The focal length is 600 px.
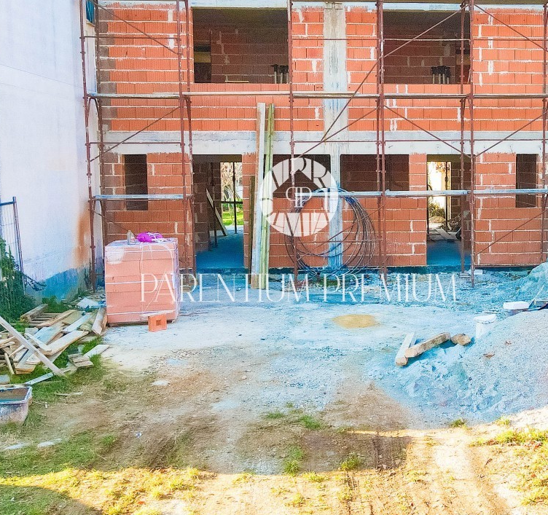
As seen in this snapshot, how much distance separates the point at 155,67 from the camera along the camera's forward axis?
12.4 m

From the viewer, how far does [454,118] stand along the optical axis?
12747mm

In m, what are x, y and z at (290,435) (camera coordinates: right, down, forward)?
(0.15, 1.60, 5.51)

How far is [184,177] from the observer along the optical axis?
12159mm

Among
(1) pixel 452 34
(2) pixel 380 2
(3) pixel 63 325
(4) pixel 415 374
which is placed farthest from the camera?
(1) pixel 452 34

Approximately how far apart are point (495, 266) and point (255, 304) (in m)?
5.79

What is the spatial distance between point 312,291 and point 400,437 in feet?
21.3

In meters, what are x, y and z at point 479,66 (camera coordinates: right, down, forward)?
(4.39, -4.08, 12.59)

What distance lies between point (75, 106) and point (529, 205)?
983 centimetres

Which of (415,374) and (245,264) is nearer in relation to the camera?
(415,374)

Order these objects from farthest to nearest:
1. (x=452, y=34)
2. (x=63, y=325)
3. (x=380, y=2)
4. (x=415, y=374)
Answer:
(x=452, y=34) > (x=380, y=2) > (x=63, y=325) > (x=415, y=374)

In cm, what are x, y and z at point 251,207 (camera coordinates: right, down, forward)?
(-48, -108, 1288)

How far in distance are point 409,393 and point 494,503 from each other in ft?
7.10

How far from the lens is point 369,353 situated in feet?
25.4

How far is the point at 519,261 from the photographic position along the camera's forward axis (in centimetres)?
1312

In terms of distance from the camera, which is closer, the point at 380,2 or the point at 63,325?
the point at 63,325

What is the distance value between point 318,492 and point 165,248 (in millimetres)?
5313

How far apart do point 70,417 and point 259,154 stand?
7.28 meters

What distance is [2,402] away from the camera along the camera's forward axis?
5.82 meters

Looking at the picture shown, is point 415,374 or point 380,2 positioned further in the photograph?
point 380,2

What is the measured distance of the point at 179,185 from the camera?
12750 mm

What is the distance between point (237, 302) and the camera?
10.9 m

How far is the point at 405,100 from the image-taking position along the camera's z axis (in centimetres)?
1268
